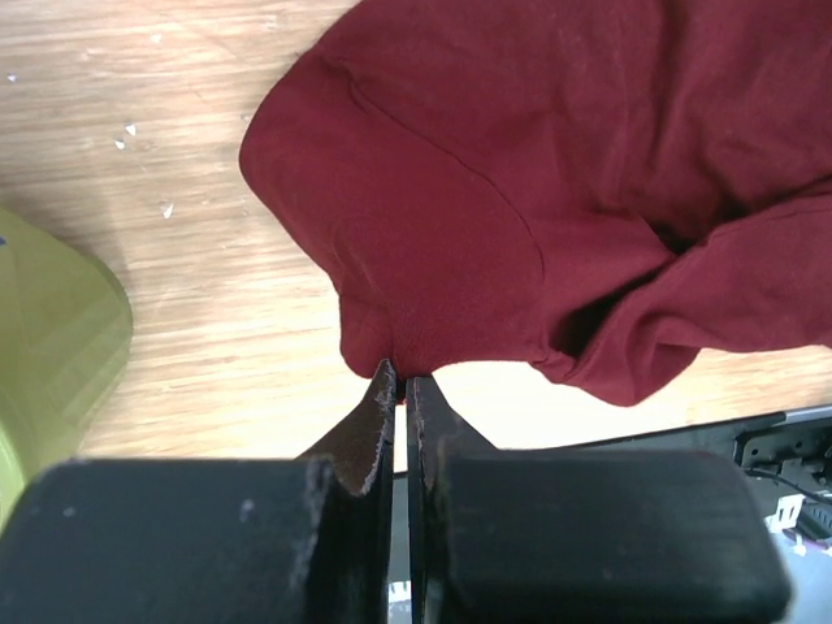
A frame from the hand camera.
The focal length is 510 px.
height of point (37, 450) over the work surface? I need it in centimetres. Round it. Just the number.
15
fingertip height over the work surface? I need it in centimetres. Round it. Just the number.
20
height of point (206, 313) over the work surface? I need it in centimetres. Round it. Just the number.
0
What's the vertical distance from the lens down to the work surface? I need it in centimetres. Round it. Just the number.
33
